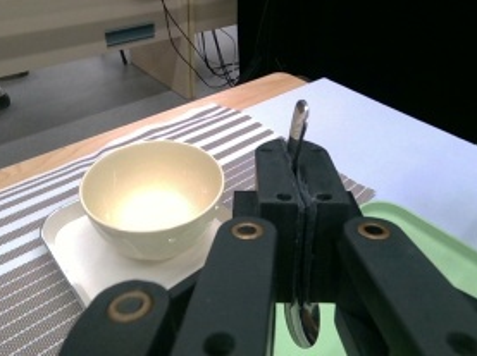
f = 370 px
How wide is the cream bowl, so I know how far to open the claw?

115 millimetres.

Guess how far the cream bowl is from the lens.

373 millimetres.

